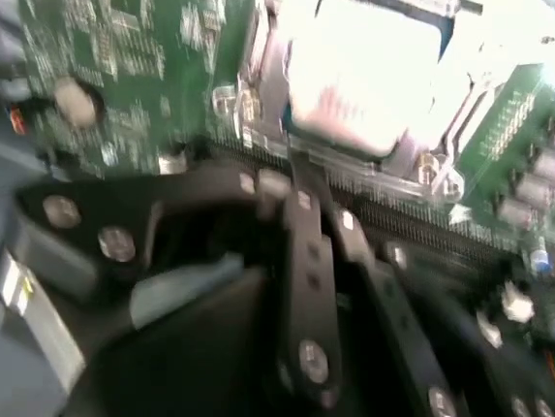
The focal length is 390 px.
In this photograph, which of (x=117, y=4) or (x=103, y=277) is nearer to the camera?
(x=103, y=277)

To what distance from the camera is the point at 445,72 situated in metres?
0.120

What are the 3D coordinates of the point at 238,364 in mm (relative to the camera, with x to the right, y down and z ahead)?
(-7, 27, 67)

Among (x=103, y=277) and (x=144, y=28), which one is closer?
(x=103, y=277)

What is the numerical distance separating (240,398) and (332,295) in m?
0.030

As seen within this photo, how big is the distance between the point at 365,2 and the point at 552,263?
125 mm

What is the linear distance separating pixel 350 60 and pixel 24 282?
10.9cm

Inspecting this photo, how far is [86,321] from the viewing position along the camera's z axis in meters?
0.069

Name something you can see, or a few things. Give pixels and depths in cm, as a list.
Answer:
- cpu [372,78]: 12.6 cm

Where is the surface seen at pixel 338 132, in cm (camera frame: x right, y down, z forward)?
(2.2, -2.8, 14.0)

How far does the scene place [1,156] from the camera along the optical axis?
0.638 feet

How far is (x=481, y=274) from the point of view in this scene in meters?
0.164

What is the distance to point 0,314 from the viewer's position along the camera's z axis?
3.16 inches

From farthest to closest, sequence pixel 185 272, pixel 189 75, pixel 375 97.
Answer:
pixel 189 75
pixel 375 97
pixel 185 272

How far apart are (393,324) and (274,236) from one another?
4.1 centimetres

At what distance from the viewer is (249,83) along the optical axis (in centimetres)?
14.1

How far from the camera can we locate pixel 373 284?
0.094 metres

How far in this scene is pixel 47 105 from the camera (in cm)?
17.6
